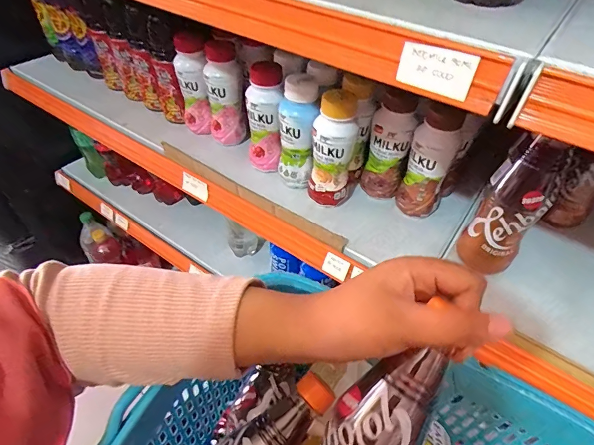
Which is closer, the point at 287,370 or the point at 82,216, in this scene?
the point at 287,370

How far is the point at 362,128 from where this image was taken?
0.462 meters

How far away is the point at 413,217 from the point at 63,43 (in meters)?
0.742

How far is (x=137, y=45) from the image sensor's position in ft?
1.959

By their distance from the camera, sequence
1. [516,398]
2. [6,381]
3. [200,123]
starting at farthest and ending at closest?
[200,123] > [516,398] > [6,381]

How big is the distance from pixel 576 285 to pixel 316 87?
371 mm

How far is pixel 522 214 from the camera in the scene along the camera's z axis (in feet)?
1.167

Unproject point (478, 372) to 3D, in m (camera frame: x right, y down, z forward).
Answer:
(0.158, 0.130, 0.323)

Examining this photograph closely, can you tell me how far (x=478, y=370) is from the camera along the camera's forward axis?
32.4cm

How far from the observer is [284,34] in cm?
29.8

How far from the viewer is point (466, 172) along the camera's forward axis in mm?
505

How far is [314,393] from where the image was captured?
293 millimetres

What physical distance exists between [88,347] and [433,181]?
0.386 metres

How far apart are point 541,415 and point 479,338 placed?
0.190 m

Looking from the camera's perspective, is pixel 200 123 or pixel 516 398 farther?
pixel 200 123

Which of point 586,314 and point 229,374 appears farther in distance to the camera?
point 586,314

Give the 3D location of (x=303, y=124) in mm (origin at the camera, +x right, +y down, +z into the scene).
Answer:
(8, -117, 448)

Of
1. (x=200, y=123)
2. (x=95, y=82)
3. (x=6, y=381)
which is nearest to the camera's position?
(x=6, y=381)

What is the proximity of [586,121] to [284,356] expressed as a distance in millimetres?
238

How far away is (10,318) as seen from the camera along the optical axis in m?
0.248

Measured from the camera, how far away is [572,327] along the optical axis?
38.2 centimetres

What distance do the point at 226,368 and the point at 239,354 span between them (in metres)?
0.021

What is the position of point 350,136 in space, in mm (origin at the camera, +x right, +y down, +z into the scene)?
(60, -97, 422)
